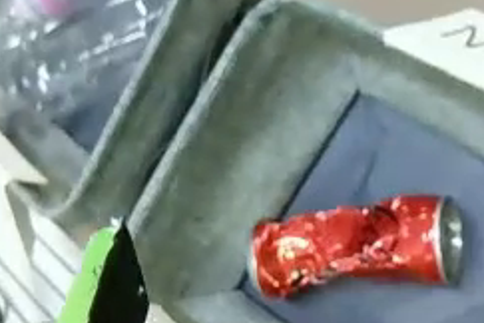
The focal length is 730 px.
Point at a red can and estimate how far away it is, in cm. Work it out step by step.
Pixel: (355, 248)
Edge pixels: (252, 255), (460, 236)
Apparent size = √((460 − 252)² + (255 − 236)²) = 209 px
Actual size ≈ 12.8 cm
Distance = focal length × actual size ÷ apparent size = 730 × 12.8 ÷ 209 = 44.7 cm
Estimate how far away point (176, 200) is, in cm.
44.9
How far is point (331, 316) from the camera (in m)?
0.45
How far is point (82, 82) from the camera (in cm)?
59.6
